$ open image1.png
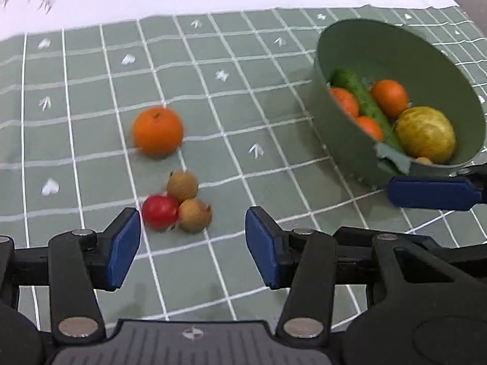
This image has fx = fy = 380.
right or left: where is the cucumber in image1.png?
right
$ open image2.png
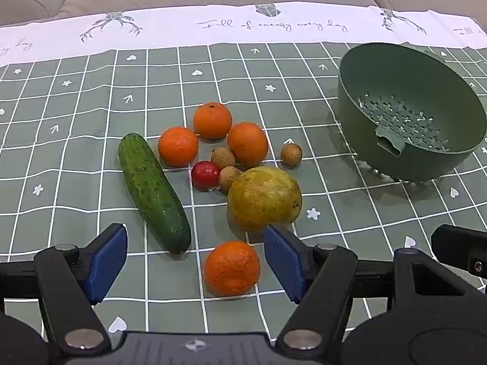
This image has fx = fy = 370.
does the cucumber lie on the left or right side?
left
